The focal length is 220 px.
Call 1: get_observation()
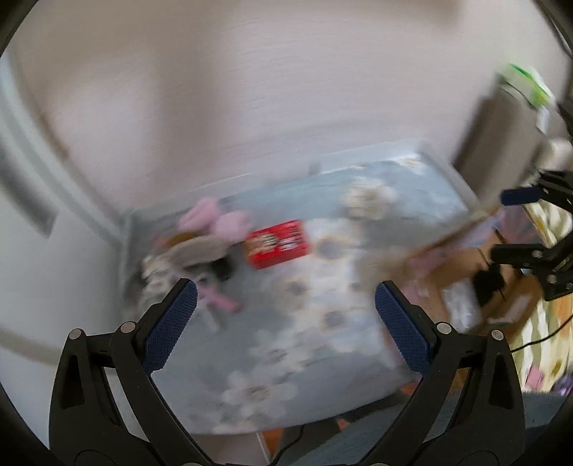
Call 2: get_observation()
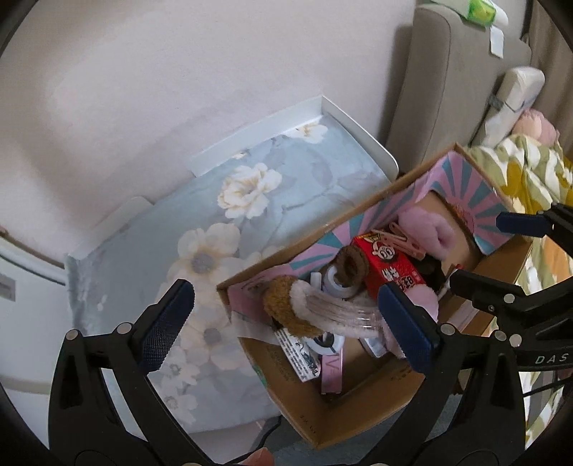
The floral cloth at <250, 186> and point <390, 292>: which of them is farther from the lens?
The floral cloth at <250, 186> is more distant.

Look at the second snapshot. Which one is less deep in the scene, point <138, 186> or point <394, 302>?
It's point <394, 302>.

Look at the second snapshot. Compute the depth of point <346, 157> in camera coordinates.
That's 366 mm.

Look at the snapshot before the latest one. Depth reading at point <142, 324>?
Roughly 69 mm from the viewpoint.

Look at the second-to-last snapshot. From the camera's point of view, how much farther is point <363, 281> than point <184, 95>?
110 mm.

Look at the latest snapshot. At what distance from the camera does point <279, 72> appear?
315 mm, roughly.

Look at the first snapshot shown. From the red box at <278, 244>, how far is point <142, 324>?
I'd say 298 mm.

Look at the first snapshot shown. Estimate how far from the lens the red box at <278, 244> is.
Its depth is about 363 mm.

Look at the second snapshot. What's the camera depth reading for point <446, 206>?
I'd say 291 mm.

